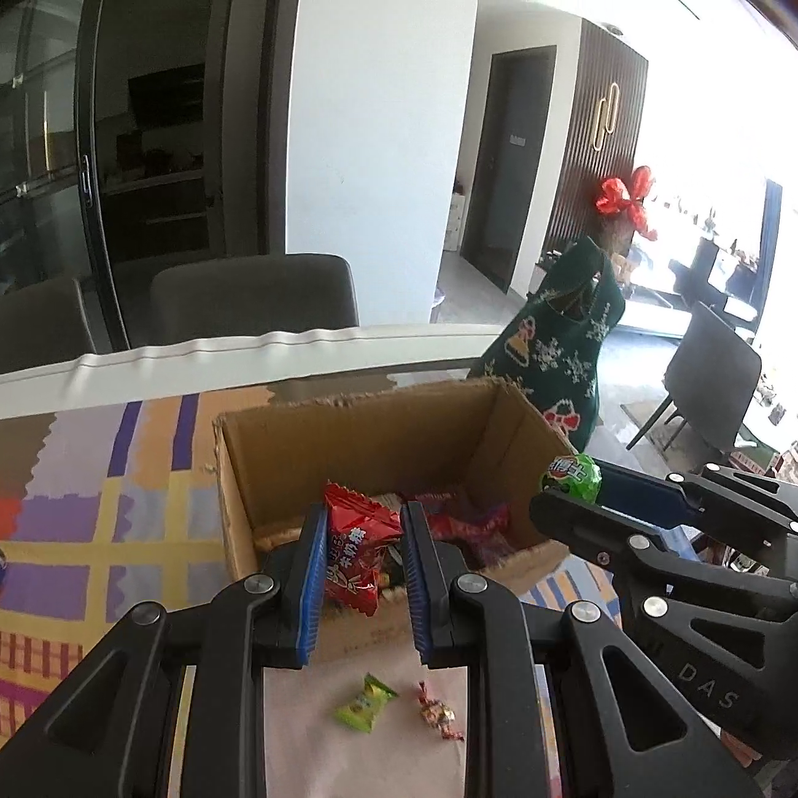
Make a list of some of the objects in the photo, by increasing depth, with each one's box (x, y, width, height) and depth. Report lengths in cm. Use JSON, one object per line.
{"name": "red wrapped candy", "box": [417, 681, 47, 60], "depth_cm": 21.5}
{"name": "red wrapped candy", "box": [427, 504, 87, 63], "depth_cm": 30.9}
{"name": "cardboard box", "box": [215, 378, 358, 282], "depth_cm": 34.0}
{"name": "green christmas bag", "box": [470, 236, 155, 215], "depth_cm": 36.0}
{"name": "gray chair", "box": [150, 254, 208, 91], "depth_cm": 60.4}

